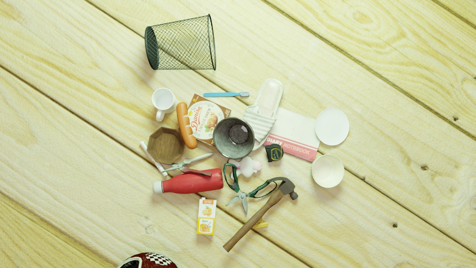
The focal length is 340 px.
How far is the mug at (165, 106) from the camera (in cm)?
117.0
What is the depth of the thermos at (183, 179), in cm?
116.8
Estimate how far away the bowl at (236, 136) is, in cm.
115.3
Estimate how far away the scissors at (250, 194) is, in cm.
118.4
